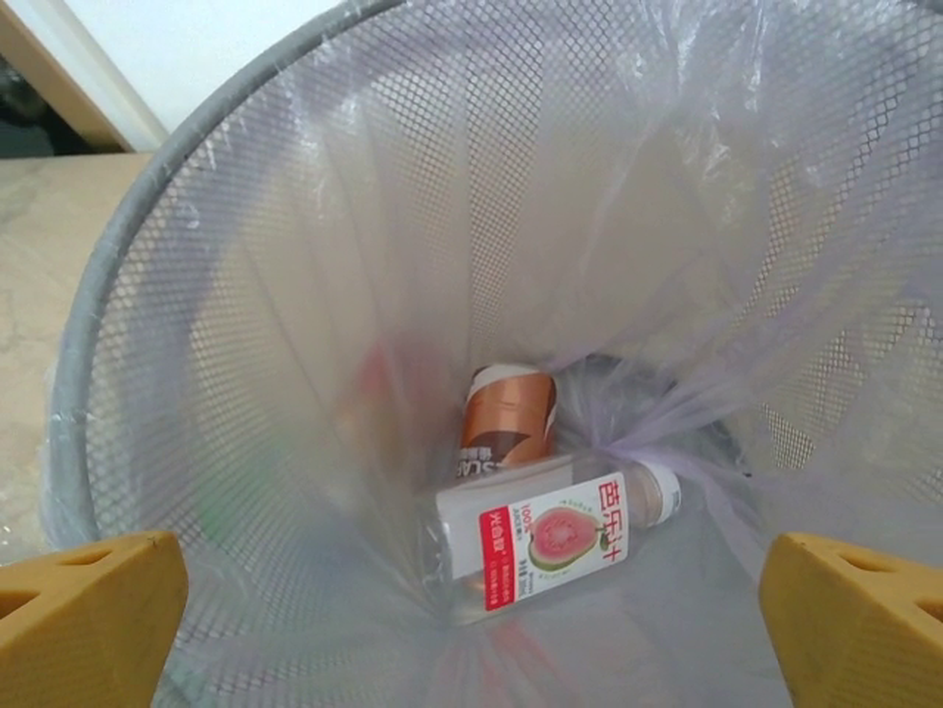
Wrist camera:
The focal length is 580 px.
Question: In the photo, does the bin seen at column 103, row 369 lie right or left of the guava-labelled bottle seen at column 553, row 539?
Answer: left

Question: Relative to where the bin seen at column 103, row 369 is, is the guava-labelled bottle seen at column 553, row 539 farther from the lens or closer to it?
Answer: farther

Question: Ignoring left and right, is the bin seen at column 103, row 369 up or down from the guava-labelled bottle seen at column 553, row 539 in the picture?
Answer: up

